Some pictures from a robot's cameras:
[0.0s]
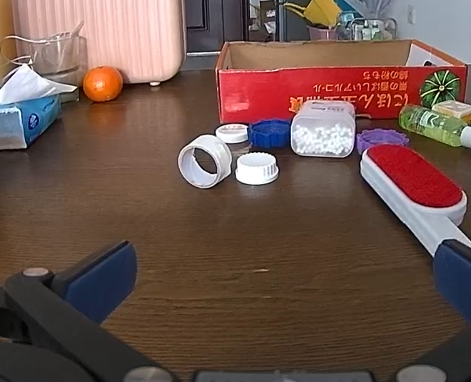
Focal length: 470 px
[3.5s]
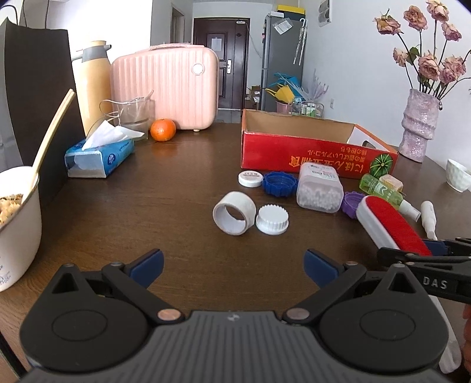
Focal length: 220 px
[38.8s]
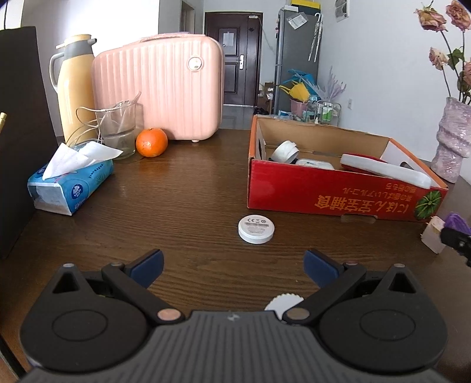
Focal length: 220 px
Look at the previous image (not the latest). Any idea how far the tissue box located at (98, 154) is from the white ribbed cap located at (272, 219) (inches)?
12.0 in
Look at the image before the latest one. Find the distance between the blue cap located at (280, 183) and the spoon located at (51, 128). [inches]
12.8 in
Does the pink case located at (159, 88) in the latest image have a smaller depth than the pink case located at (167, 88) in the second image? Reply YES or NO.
YES
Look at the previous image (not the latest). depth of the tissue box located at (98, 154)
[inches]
12.8 in
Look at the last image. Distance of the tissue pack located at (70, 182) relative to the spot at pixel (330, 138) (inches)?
19.1 in
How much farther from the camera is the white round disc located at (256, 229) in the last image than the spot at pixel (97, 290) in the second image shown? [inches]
6.4 in
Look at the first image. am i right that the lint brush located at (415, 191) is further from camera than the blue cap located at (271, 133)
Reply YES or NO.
NO
